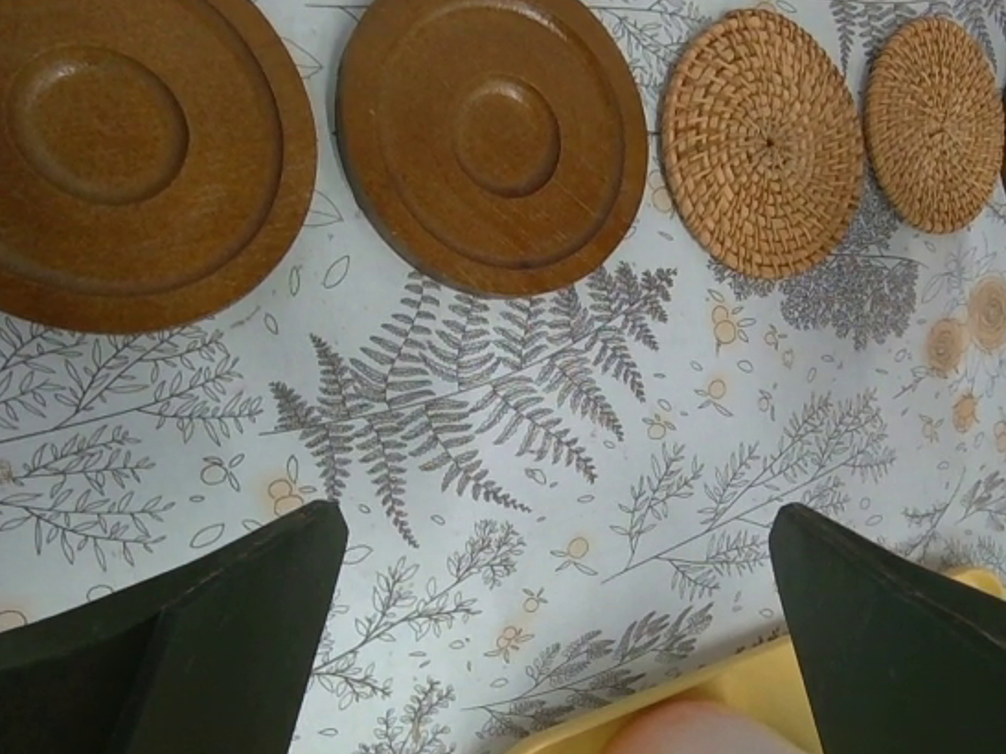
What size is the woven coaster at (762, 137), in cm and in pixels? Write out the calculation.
Real span ~ 10.3 cm
Opposite edges: (715, 27), (809, 266)
Apparent span = sqrt((809 - 715)**2 + (266 - 27)**2) = 257 px
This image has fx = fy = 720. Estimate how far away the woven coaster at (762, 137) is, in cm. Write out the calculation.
Distance = focal length * real span / apparent span = 720 * 10.3 / 257 = 28.9 cm
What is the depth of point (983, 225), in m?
0.367
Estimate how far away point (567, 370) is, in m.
0.265
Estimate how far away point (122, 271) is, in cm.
19.0
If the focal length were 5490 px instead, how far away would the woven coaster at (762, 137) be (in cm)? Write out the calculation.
Distance = focal length * real span / apparent span = 5490 * 10.3 / 257 = 220.0 cm
